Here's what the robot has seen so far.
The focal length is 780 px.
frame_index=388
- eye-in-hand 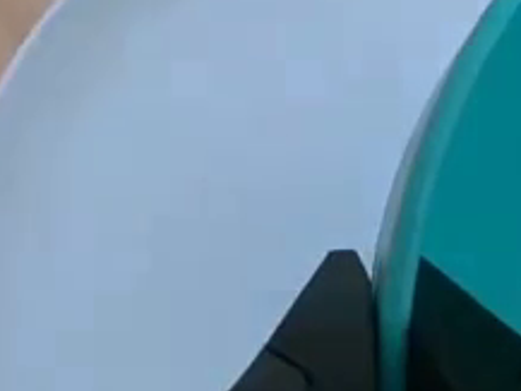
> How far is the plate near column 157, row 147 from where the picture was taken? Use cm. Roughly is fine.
21 centimeters
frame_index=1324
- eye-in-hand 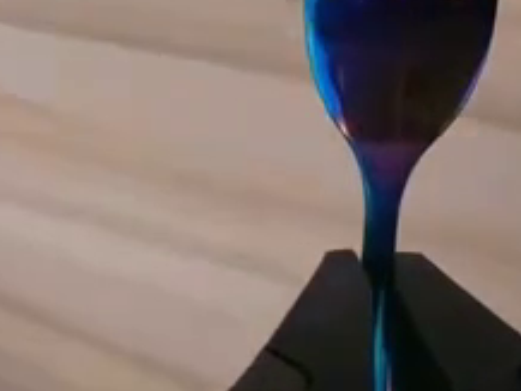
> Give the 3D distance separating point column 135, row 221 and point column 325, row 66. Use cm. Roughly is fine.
16 centimeters
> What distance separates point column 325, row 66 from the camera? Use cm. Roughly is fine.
10 centimeters
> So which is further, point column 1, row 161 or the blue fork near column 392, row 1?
point column 1, row 161
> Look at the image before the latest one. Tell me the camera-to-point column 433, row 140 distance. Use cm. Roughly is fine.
9 centimeters
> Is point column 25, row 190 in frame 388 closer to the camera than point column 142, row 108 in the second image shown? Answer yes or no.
yes
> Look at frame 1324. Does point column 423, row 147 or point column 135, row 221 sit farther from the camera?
point column 135, row 221
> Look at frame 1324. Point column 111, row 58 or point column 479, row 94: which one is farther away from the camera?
point column 111, row 58
